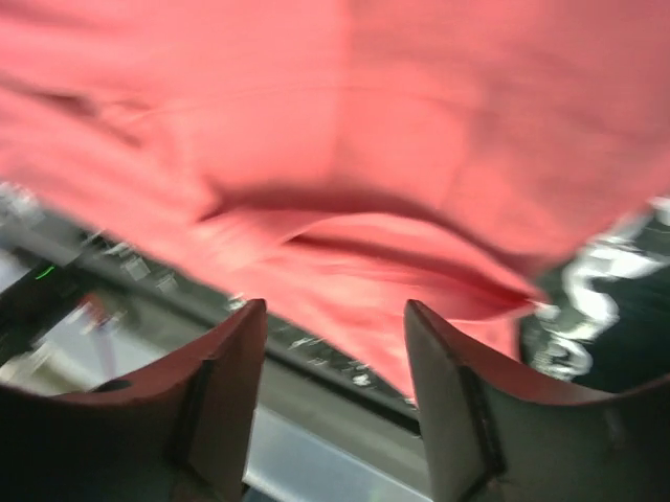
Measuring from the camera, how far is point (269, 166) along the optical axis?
20.5 cm

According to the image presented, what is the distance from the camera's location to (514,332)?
0.21m

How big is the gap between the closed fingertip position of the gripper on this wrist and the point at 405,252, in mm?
60

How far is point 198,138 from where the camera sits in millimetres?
208

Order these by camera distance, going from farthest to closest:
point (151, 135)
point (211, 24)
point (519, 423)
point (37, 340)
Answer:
point (37, 340), point (151, 135), point (211, 24), point (519, 423)

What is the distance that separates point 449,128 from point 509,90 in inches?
0.94

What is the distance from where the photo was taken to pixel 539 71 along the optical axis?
0.13m

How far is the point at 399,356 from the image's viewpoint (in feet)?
0.83

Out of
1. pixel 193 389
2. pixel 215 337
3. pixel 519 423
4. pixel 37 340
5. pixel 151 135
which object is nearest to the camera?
pixel 519 423

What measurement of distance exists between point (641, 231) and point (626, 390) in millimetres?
103

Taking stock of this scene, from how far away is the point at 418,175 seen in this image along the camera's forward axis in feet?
0.56

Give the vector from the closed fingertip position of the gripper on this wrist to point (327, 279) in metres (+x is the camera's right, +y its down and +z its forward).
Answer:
(-0.005, -0.006, 0.082)

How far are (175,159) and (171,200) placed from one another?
0.04 meters

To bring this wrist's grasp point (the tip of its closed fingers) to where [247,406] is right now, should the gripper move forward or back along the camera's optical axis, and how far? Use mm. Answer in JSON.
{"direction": "back", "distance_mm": 31}

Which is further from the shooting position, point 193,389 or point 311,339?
point 311,339

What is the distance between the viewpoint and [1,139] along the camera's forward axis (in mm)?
314

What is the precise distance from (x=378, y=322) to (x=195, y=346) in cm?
16.0

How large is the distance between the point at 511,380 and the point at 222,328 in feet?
0.24

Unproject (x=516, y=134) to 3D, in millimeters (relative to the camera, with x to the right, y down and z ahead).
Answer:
(63, -43, 145)

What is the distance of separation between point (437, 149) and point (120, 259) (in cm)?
33.2

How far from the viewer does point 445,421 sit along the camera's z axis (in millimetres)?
95

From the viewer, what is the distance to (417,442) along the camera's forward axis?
355 millimetres

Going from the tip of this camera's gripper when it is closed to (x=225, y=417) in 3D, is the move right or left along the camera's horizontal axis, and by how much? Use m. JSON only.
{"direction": "left", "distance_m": 0.025}

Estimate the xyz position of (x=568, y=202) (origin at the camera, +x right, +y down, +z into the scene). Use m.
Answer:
(0.087, -0.020, 0.155)

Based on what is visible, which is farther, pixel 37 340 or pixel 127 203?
pixel 37 340

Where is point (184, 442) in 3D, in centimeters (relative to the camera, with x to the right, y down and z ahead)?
(-2.7, 3.3, 7.1)

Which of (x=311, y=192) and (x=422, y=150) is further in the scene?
(x=311, y=192)
